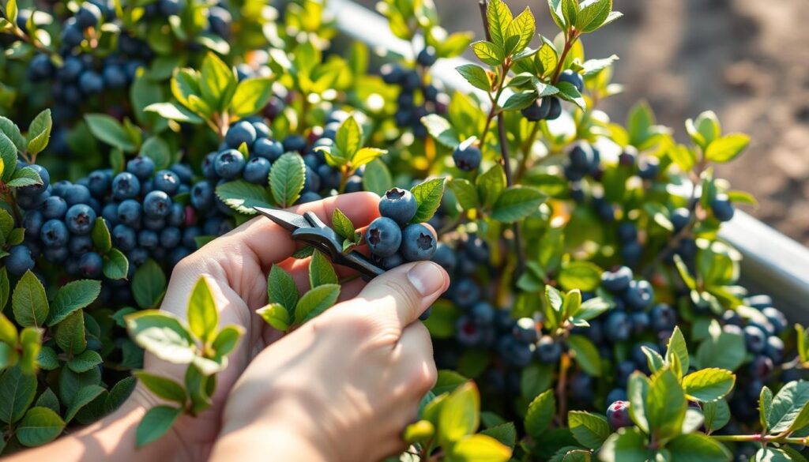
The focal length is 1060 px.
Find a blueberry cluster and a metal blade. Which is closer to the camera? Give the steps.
Blueberry cluster: at (415, 92), depth ~ 62.4 cm
Metal blade: at (284, 219), depth ~ 47.5 cm
Compare the depths: 47.5 < 62.4
Answer: metal blade
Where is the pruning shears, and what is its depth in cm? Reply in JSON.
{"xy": [319, 239], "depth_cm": 47.1}
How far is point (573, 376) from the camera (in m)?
0.574
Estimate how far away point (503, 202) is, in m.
0.525
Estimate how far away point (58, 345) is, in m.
0.491
